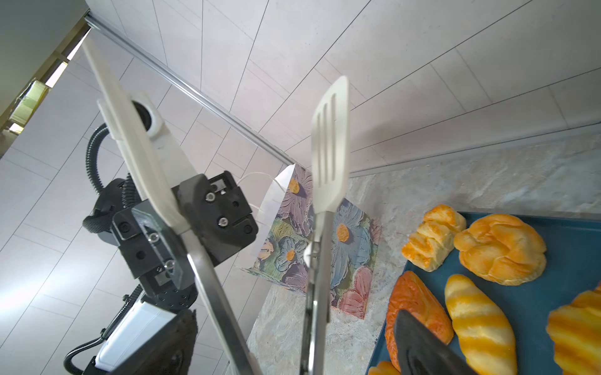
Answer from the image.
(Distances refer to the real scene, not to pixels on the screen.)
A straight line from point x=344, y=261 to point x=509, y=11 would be 16.1 inches long.
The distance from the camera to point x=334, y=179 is 5.7 inches.
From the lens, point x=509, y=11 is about 10.0 inches away.
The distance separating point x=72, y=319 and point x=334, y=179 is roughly 37.6 inches.
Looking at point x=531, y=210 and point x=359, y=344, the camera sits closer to point x=531, y=210.
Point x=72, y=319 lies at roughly 26.1 inches from the camera.
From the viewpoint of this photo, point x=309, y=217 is 16.3 inches away.
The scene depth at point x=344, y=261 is 17.4 inches.
